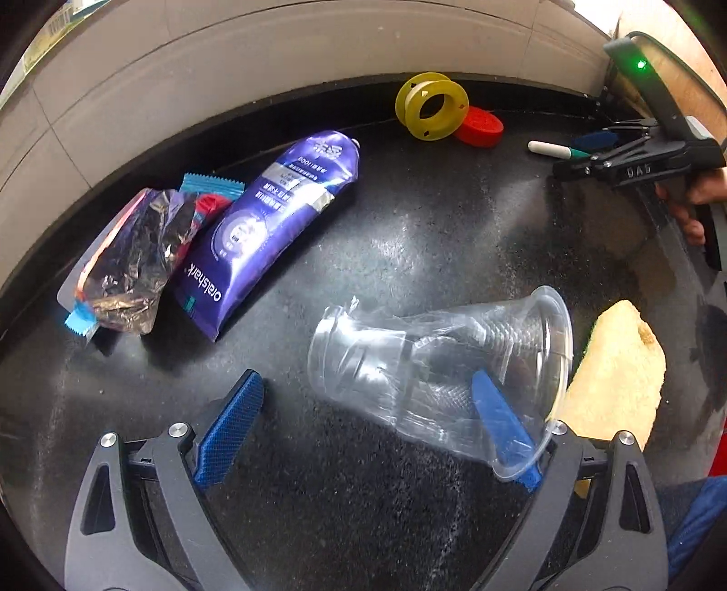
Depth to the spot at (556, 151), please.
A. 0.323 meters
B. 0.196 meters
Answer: B
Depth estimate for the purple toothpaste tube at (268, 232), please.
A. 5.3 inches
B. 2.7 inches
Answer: A
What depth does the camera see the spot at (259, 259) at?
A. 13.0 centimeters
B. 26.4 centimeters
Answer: A
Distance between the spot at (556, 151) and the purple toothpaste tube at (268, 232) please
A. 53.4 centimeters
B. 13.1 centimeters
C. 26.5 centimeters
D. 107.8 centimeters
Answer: C
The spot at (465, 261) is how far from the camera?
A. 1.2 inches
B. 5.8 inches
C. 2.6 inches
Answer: B
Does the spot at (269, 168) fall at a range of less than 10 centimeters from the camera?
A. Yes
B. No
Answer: B
